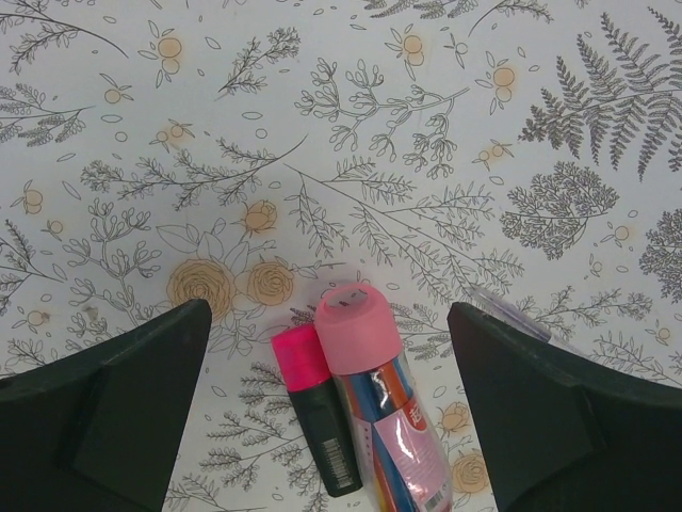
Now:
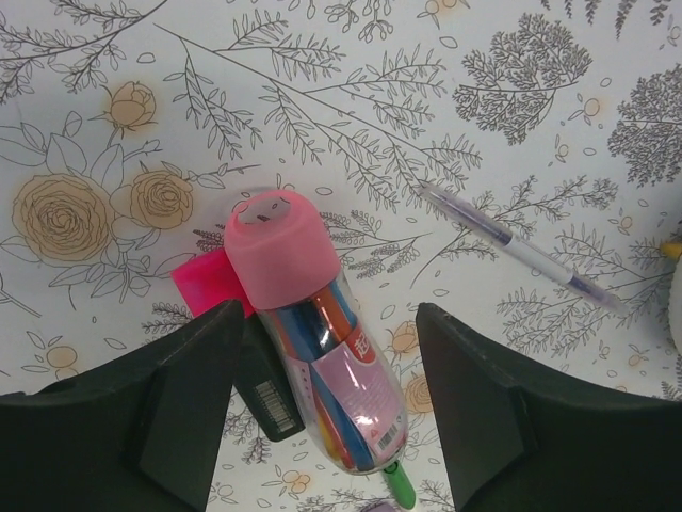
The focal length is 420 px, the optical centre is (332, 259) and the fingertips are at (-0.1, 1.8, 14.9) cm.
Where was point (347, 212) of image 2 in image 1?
[410, 304]
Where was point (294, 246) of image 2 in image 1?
[367, 327]
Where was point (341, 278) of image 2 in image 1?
[402, 357]
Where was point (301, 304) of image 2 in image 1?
[368, 373]
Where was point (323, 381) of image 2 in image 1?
[382, 440]
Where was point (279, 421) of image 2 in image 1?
[339, 478]
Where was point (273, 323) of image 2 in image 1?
[344, 387]
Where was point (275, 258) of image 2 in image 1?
[351, 335]
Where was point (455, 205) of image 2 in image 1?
[500, 305]
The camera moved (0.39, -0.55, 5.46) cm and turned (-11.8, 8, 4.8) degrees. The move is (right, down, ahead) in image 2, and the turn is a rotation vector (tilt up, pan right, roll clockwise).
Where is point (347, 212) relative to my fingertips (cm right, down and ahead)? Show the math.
Same point in image 1: (410, 304)
Lens distortion: small
Without the rotation = (410, 304) rotated by (11.8, -8, -4.8) degrees = (350, 213)
Shift in x = 350 - 347 = 3 px, too small to triangulate
Estimated depth ≈ 20.4 cm
Right of the camera = (x - centre x) × depth / focal length = (347 - 332) × 20.4 / 420 = 0.7 cm
Down from the camera = (y - centre y) × depth / focal length = (212 - 259) × 20.4 / 420 = -2.3 cm
From the fingertips = (right, down, depth) - fingertips = (0.7, -2.3, 20.4) - (-0.1, 1.8, 14.9) = (0.8, -4.1, 5.5) cm
If I closed now, would that point be between the fingertips? no
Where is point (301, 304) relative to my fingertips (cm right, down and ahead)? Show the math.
Same point in image 1: (368, 373)
Lens distortion: small
Without the rotation = (368, 373) rotated by (11.8, -8, -4.8) degrees = (314, 283)
Shift in y = 283 - 304 = -21 px
Pixels from centre = 283 - 259 = 24 px
Depth = (focal length × move down - pixels from centre × move ahead) / shift = (420 × (-0.55) - 24 × 5.46) / (-21) = (-231 - 131.04) / (-21) = -362.04 / (-21) = 17.2 cm
Right of the camera = (x - centre x) × depth / focal length = (301 - 332) × 17.2 / 420 = -1.3 cm
Down from the camera = (y - centre y) × depth / focal length = (304 - 259) × 17.2 / 420 = 1.8 cm
From the fingertips = (right, down, depth) - fingertips = (-1.3, 1.8, 17.2) - (-0.1, 1.8, 14.9) = (-1.2, 0.0, 2.3) cm
If I closed now, would that point be between the fingertips? maybe
